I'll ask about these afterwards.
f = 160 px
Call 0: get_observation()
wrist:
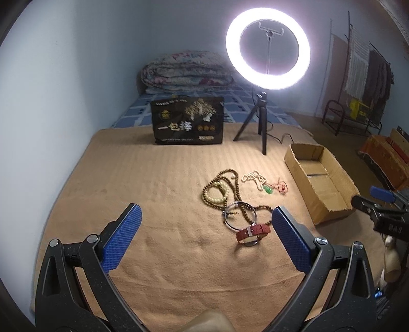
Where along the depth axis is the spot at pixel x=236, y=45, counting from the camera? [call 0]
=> 33.8 cm.
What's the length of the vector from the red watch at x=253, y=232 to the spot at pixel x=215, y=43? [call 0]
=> 159.8 cm.
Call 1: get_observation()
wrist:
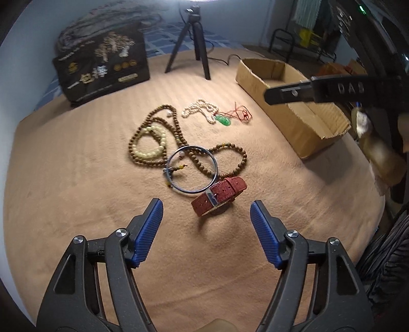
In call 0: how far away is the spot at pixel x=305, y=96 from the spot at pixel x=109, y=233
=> 231.3 cm.
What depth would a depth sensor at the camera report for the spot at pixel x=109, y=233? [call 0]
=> 7.0 cm.
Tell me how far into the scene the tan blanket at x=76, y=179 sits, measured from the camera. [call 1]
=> 19.1 cm.
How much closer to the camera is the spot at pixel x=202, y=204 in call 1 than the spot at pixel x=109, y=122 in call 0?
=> 51.7 cm.
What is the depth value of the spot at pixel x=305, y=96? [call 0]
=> 166.5 cm.
